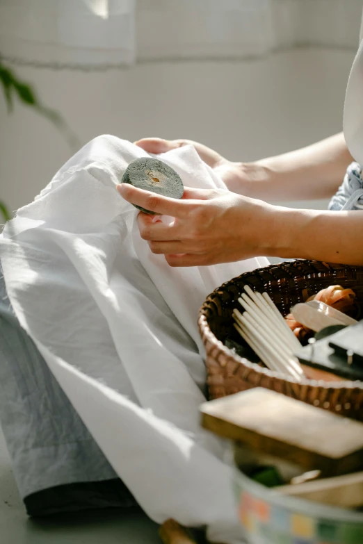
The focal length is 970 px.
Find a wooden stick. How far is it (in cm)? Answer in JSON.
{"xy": [265, 348], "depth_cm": 98.8}
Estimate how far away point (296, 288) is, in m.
1.13
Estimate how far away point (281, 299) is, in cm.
112.6
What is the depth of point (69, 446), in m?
1.01
